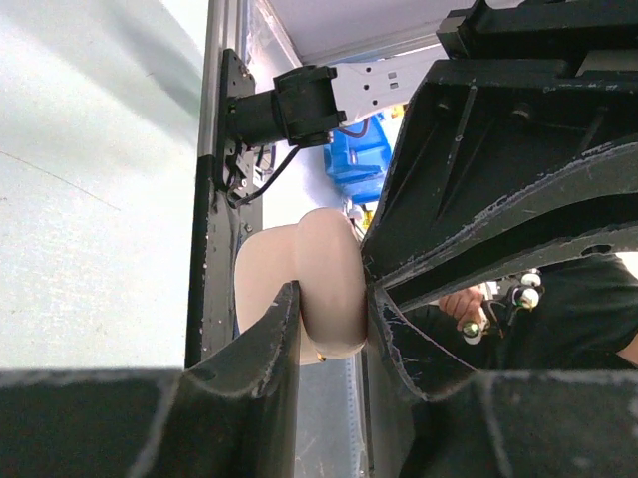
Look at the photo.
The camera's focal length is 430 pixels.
Is the surface at [325, 179] further back in the scene than the surface at [394, 363]? (Y/N)
Answer: Y
I need to know which is nearer the camera, the surface at [65, 250] or the surface at [555, 55].
Answer: The surface at [555, 55]
dist the surface at [555, 55] to the surface at [65, 250]?
Answer: 312 millimeters
How far is the surface at [8, 39] to the surface at [394, 363]?
Answer: 338 millimeters
How far do you reckon the surface at [325, 179] is from the surface at [370, 211]?
Answer: 270 millimeters
